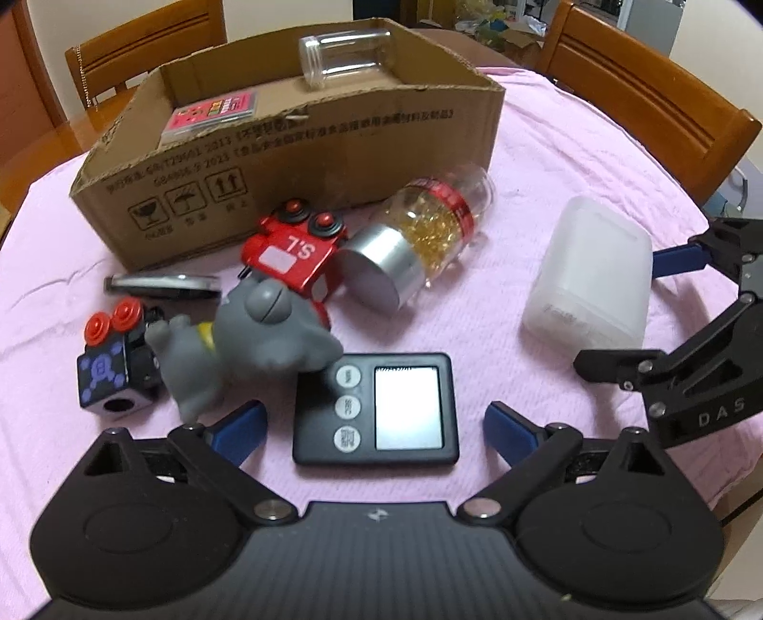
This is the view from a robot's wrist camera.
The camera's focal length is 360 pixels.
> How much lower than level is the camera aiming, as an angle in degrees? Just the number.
59
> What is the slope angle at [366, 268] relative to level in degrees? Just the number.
87
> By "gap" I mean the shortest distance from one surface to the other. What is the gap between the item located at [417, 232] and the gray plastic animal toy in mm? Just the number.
28
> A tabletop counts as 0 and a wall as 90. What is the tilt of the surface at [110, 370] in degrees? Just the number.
2
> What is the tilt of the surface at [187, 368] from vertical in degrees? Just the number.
56
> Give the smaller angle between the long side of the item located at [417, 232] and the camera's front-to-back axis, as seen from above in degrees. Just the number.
39
